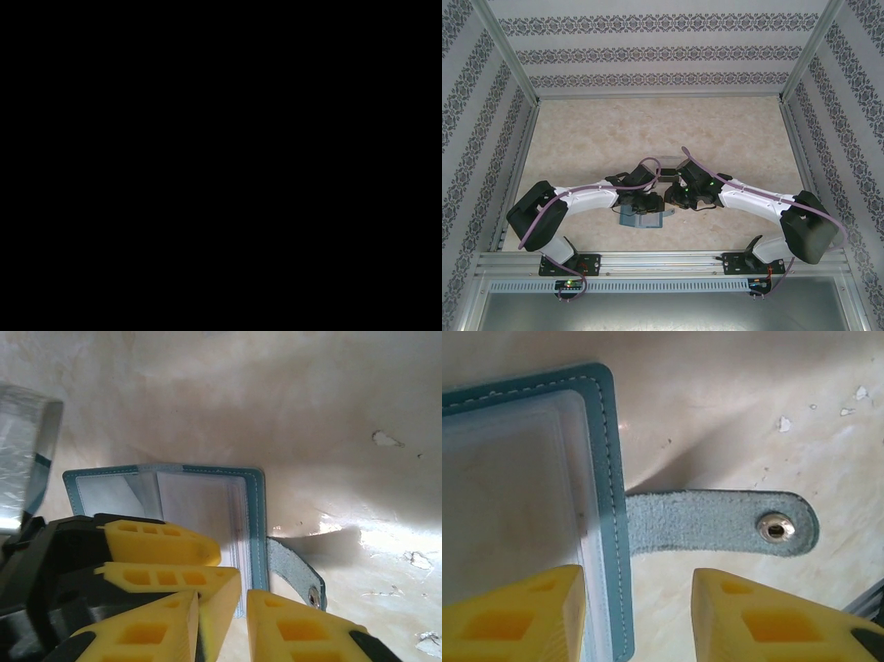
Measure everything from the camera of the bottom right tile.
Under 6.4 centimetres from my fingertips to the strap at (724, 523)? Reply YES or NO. YES
